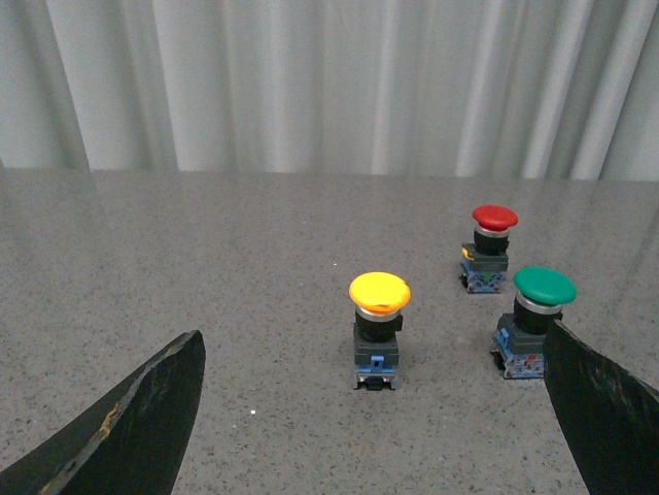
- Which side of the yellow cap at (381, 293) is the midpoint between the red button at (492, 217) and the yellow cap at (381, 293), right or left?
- Right.
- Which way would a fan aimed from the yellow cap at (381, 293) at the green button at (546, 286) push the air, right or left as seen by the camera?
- Right.
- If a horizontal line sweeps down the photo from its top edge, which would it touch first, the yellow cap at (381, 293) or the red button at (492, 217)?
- The red button.
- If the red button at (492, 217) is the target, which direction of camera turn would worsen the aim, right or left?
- Left.
